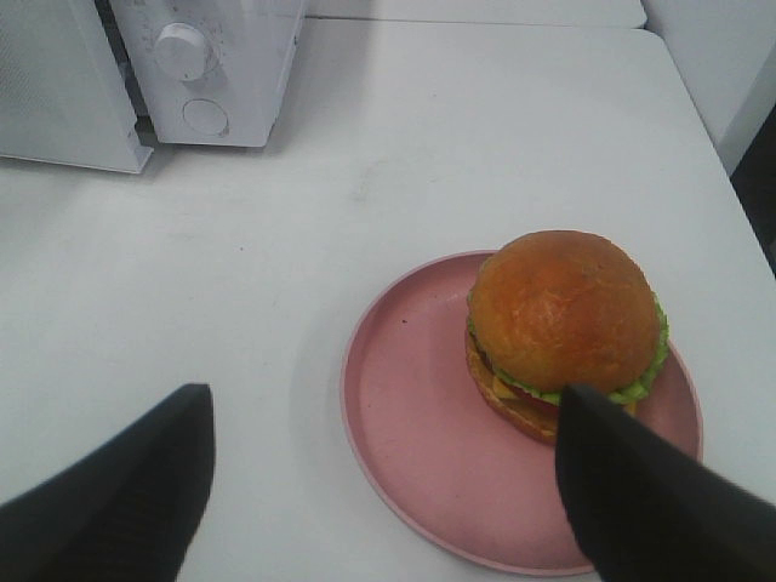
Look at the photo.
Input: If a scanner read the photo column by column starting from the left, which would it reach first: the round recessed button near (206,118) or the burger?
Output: The round recessed button
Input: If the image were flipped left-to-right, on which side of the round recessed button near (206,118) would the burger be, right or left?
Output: Left
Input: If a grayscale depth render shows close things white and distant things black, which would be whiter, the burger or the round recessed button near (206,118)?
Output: The burger
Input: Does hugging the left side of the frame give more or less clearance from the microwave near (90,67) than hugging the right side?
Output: Less
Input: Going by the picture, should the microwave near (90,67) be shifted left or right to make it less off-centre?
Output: Right
